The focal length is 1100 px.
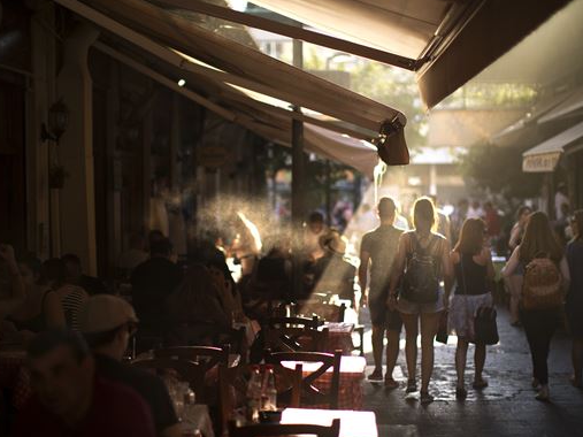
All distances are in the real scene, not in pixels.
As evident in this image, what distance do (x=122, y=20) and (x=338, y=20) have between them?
1754mm

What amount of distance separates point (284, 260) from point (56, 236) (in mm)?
3327

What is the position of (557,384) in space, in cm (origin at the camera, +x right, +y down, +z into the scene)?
(275, 172, 1151)

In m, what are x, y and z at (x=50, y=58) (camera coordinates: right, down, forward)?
(-2.76, -1.83, 12.56)

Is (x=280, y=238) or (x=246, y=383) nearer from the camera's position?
(x=246, y=383)

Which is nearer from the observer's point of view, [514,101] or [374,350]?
[374,350]

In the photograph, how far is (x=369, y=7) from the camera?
693cm

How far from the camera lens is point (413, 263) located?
10674mm

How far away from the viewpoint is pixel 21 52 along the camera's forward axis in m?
11.7

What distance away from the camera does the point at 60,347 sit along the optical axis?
375 cm

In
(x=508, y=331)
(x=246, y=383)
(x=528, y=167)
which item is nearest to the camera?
(x=246, y=383)

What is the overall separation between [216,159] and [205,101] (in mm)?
7966

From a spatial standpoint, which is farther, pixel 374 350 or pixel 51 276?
pixel 374 350

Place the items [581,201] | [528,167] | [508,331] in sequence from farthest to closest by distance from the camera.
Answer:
[581,201] > [528,167] > [508,331]

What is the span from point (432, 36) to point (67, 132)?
22.5ft

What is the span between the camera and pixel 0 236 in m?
11.6

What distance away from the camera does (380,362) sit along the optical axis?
38.8 feet

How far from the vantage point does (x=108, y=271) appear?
15.6 meters

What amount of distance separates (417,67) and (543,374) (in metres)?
4.38

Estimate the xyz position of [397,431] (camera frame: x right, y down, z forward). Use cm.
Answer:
(88, 178, 925)

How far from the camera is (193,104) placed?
22877 millimetres

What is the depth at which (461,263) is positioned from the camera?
1101 cm

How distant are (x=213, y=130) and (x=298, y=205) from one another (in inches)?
546
